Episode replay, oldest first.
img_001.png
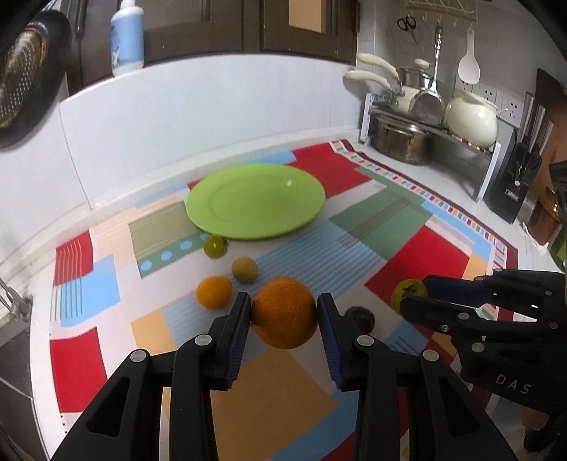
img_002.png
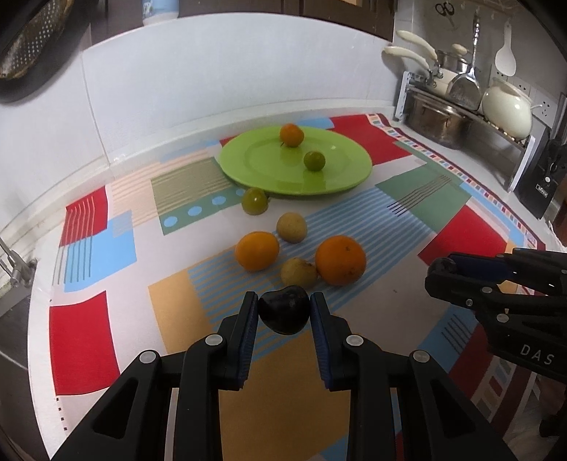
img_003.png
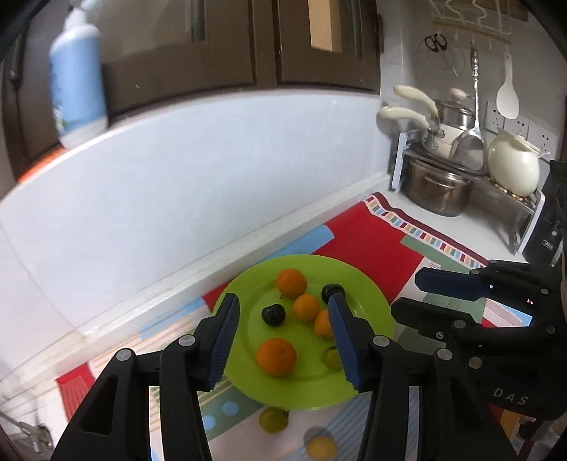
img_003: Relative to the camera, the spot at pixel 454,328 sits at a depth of 8 cm.
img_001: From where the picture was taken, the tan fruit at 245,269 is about 23 cm away.
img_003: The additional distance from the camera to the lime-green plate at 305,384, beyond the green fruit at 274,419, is 4 cm.
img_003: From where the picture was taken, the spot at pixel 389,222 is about 43 cm away.
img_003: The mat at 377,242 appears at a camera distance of 38 cm.
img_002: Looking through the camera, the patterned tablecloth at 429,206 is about 26 cm away.
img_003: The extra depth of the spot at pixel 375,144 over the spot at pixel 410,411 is 30 cm.
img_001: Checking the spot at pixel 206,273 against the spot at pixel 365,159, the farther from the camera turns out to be the spot at pixel 365,159.
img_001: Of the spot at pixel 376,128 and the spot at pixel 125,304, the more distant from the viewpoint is the spot at pixel 376,128.
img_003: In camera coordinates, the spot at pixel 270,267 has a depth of 32 cm.
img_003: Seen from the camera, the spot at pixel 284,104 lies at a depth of 26 cm.
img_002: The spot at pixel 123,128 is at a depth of 25 cm.
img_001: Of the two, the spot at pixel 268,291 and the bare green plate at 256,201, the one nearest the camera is the spot at pixel 268,291.
